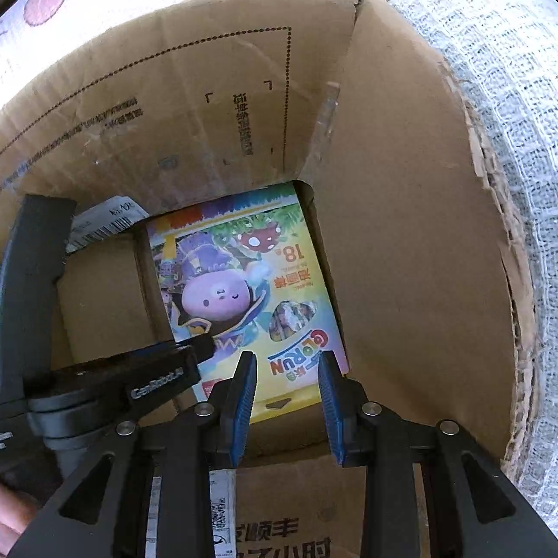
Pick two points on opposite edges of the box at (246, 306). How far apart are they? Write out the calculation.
Actual size ≈ 12.4 cm
Endpoints: (171, 330), (324, 283)
Size in pixels = √((324 - 171)² + (330 - 283)²) = 160 px
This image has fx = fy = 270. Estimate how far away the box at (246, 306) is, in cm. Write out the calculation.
Distance = focal length × actual size / size in pixels = 270 × 12.4 / 160 = 20.9 cm
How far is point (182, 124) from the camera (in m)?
0.096
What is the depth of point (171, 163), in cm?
12.1
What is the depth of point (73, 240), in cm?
15.3
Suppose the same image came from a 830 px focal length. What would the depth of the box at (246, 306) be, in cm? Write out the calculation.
Distance = focal length × actual size / size in pixels = 830 × 12.4 / 160 = 64.3 cm
